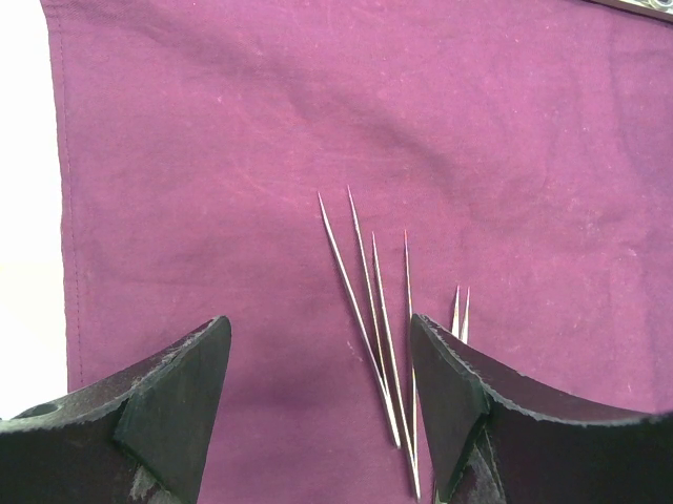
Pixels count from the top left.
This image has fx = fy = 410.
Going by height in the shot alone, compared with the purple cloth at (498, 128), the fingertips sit lower.
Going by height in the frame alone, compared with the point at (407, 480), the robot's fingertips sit higher.
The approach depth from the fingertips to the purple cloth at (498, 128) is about 12cm.
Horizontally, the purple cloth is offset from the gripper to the right.
